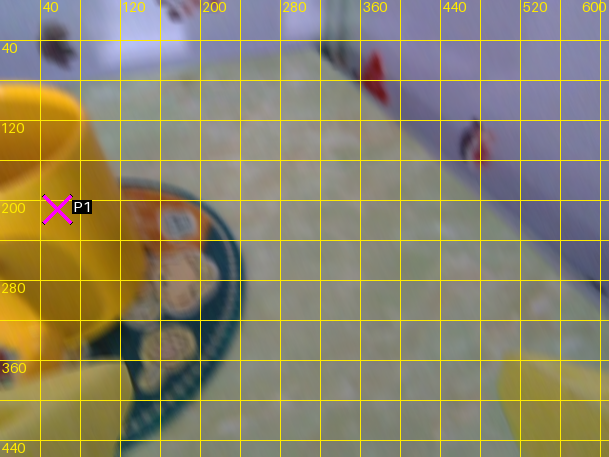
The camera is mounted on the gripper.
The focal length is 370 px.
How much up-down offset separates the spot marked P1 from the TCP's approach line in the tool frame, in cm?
2.5 cm up
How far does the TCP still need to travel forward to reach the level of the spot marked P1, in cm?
about 4.9 cm
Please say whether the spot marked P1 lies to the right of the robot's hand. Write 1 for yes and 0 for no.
0
